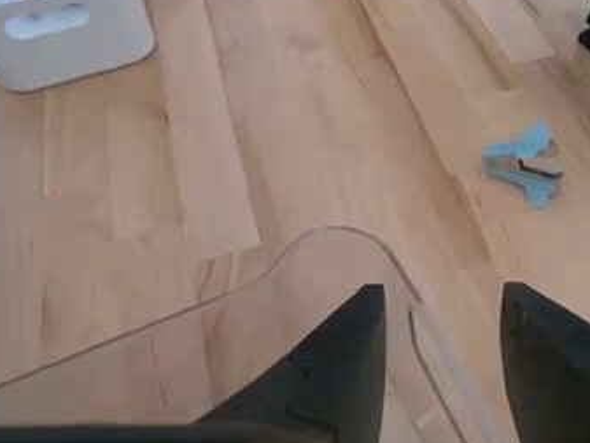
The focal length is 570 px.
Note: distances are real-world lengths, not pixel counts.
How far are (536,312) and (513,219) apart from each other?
30.2 centimetres

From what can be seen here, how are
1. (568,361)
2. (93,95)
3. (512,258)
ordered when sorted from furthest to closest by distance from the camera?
(93,95) > (512,258) > (568,361)

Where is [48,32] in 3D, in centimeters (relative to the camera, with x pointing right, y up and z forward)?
(-18.2, 14.3, 46.0)

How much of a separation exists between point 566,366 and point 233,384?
0.285 m

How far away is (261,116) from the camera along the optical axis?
0.452m

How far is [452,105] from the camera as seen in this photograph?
1.413 feet

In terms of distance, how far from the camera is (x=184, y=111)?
0.466m

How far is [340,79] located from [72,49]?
21.1 centimetres

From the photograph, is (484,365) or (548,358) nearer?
(548,358)

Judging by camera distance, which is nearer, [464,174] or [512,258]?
[512,258]

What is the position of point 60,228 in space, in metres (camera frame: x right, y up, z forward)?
(-0.156, -0.004, 0.418)

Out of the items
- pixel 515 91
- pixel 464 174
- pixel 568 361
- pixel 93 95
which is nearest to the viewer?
pixel 568 361

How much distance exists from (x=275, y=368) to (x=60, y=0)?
443 millimetres

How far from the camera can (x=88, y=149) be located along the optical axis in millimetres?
456

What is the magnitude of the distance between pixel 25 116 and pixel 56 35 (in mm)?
70

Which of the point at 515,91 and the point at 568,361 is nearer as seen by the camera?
the point at 568,361

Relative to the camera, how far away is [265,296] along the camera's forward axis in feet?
1.195

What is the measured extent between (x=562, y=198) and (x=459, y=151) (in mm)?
81

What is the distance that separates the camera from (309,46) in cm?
49.1

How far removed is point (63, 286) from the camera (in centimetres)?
39.2

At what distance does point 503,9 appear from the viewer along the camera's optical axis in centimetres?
48.8

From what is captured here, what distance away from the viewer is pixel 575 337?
7.5cm

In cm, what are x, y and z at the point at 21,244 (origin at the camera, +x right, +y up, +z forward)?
(-17.9, -1.5, 41.5)
